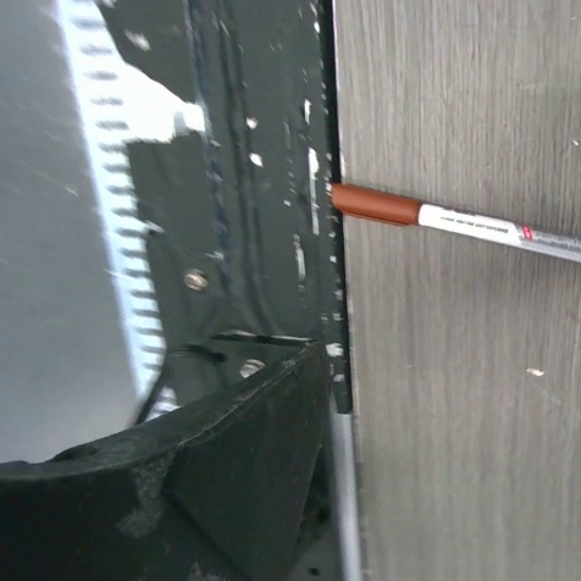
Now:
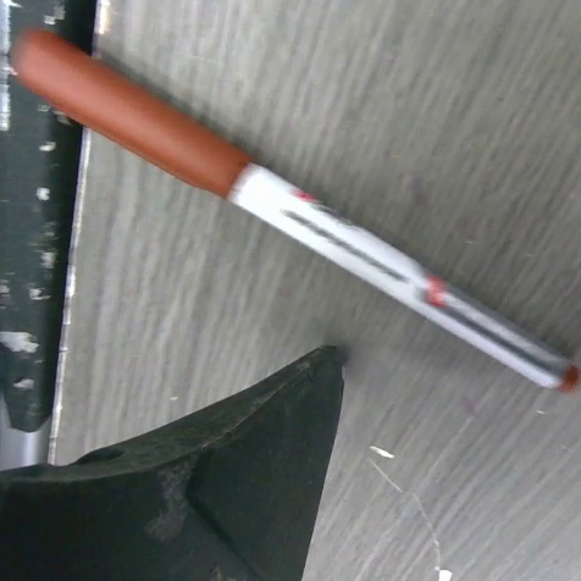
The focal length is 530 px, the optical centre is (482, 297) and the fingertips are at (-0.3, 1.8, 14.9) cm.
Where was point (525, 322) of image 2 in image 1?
[580, 236]
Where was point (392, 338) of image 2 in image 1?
[509, 279]
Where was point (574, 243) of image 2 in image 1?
[579, 181]
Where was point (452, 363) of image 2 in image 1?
[549, 283]
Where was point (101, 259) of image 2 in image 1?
[360, 285]
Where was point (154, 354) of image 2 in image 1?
[393, 337]
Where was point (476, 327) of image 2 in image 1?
[557, 245]
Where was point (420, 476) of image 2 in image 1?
[568, 386]
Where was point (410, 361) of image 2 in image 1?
[525, 292]
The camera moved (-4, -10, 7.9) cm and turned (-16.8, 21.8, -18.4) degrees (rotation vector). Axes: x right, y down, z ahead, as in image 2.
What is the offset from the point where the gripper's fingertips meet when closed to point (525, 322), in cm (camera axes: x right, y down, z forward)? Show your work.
Same point in image 1: (580, 236)
Lens distortion: small
Corrected for the turn = (580, 236) rotated by (16.8, -21.8, 18.4) degrees = (420, 74)
Disparity in y = 74 - 322 = -248 px
Pixels from centre = 74 - 297 = -223 px
Depth = (focal length * move down - pixels from centre * move ahead) / disparity = (530 * (-10) - (-223) * 7.9) / (-248) = (-5300 - (-1761.7)) / (-248) = -3538.3 / (-248) = 14.3 cm
Right of the camera = (x - centre x) * depth / focal length = (525 - 482) * 14.3 / 530 = 1.2 cm
Down from the camera = (y - centre y) * depth / focal length = (322 - 297) * 14.3 / 530 = 0.7 cm
From the fingertips = (right, down, depth) - fingertips = (1.2, 0.7, 14.3) - (-0.3, 1.8, 14.9) = (1.5, -1.1, -0.6) cm
Would the fingertips close on that exact spot? maybe
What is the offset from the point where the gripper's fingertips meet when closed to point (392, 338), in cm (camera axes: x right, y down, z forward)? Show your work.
Same point in image 1: (509, 279)
Lens distortion: small
Corrected for the turn = (509, 279) rotated by (16.8, -21.8, 18.4) degrees = (331, 88)
Disparity in y = 88 - 338 = -250 px
Pixels from centre = 88 - 297 = -209 px
Depth = (focal length * move down - pixels from centre * move ahead) / disparity = (530 * (-10) - (-209) * 7.9) / (-250) = (-5300 - (-1651.1)) / (-250) = -3648.9 / (-250) = 14.6 cm
Right of the camera = (x - centre x) * depth / focal length = (392 - 482) * 14.6 / 530 = -2.5 cm
Down from the camera = (y - centre y) * depth / focal length = (338 - 297) * 14.6 / 530 = 1.1 cm
From the fingertips = (right, down, depth) - fingertips = (-2.5, 1.1, 14.6) - (-0.3, 1.8, 14.9) = (-2.2, -0.7, -0.3) cm
Would the fingertips close on that exact spot? maybe
